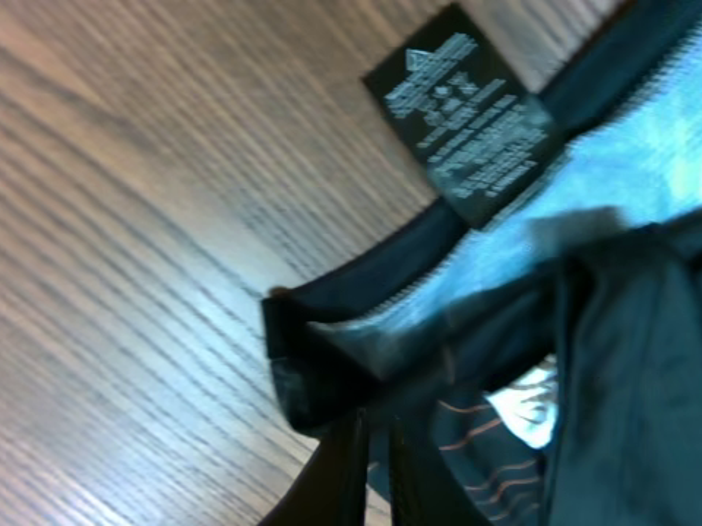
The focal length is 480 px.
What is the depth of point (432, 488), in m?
0.062
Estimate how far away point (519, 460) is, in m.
0.147
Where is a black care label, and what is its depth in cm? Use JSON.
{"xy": [473, 123], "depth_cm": 12.3}
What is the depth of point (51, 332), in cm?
15.3
